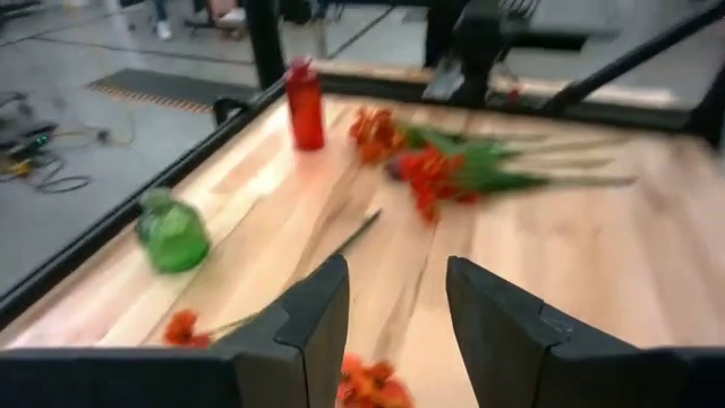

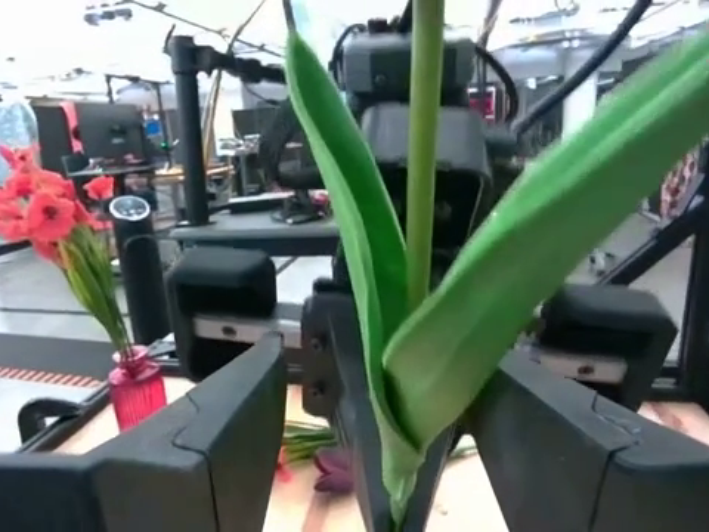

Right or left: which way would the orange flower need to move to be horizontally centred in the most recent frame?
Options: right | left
right
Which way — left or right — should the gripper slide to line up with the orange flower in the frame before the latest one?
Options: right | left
left
